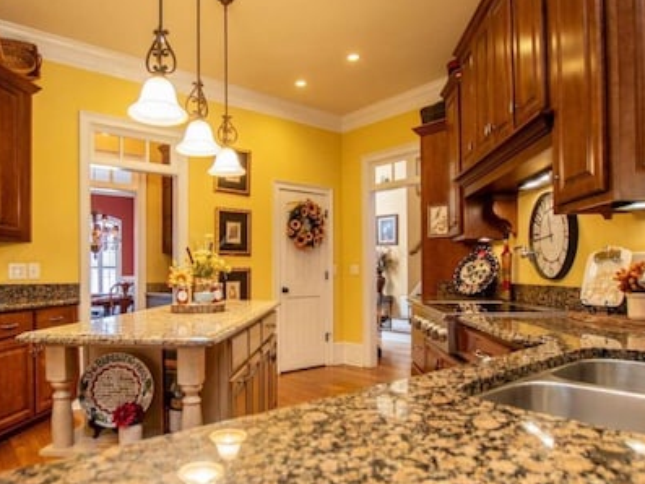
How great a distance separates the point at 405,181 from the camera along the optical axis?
4.83 m

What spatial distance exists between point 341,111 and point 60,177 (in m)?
3.16

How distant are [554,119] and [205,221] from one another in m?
3.03

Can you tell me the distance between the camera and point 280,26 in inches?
132

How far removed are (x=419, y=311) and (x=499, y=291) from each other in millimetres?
608

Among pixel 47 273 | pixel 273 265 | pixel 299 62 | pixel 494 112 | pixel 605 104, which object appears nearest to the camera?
pixel 605 104

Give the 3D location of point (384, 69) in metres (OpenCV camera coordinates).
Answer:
(0.52, -1.56, 4.15)

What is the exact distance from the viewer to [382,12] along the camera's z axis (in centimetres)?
328

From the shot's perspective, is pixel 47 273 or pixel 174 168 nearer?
pixel 47 273

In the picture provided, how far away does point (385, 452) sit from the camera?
0.51m

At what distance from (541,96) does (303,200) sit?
10.2 feet

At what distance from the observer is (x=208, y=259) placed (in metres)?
2.49

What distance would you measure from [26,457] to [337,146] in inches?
172

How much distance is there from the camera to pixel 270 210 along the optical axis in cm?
465

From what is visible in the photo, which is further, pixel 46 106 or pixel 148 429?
pixel 46 106

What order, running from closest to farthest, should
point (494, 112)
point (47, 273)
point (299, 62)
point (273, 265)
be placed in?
point (494, 112), point (47, 273), point (299, 62), point (273, 265)

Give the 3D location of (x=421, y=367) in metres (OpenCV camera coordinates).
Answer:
(0.66, 0.88, 2.99)

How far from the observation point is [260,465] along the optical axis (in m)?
0.46

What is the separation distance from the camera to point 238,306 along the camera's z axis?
2736 mm

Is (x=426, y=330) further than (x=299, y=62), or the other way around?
(x=299, y=62)

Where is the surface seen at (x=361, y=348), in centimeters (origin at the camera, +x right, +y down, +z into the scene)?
(42, 125, 497)

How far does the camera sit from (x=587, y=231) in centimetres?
238

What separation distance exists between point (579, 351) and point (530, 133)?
1252mm
